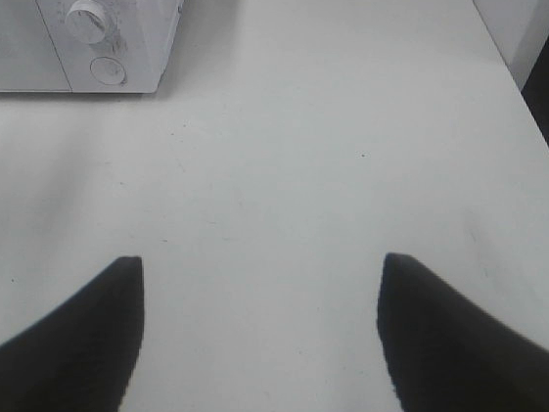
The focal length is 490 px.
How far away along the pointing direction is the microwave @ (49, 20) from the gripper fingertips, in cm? 39.2 centimeters
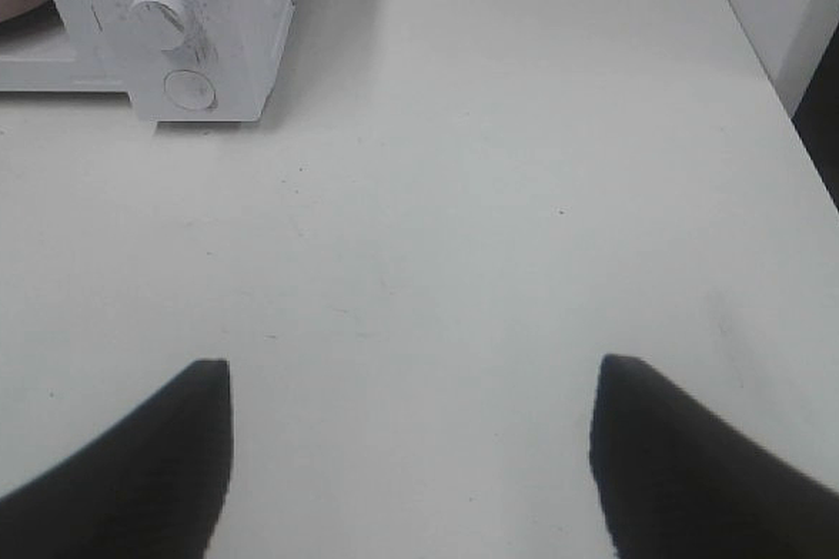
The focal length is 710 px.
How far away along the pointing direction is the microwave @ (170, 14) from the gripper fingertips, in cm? 36.8 centimeters
